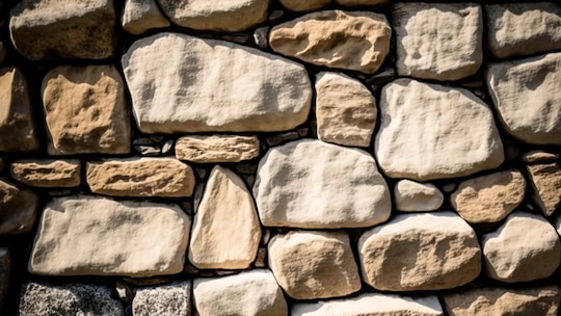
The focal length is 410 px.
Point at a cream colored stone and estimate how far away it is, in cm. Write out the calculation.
Position in the image: (335, 40)
Endpoints: (268, 36), (389, 42)
Size in the image = √((389 − 268)² + (42 − 36)²) = 121 px
Real size ≈ 26.1 cm
Depth = focal length × real size / size in the image = 410 × 26.1 / 121 = 88.4 cm
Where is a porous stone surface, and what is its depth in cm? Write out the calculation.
Position in the image: (107, 247)
Endpoints: (36, 239), (188, 237)
Size in the image = √((188 − 36)² + (239 − 237)²) = 152 px
Real size ≈ 33.8 cm
Depth = focal length × real size / size in the image = 410 × 33.8 / 152 = 91.2 cm
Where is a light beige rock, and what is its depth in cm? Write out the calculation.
Position in the image: (213, 87)
Endpoints: (124, 73), (311, 98)
Size in the image = √((311 − 124)² + (98 − 73)²) = 189 px
Real size ≈ 41.2 cm
Depth = focal length × real size / size in the image = 410 × 41.2 / 189 = 89.4 cm
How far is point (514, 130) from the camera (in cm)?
90.6
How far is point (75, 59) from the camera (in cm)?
90.7
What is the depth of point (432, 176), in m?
0.904
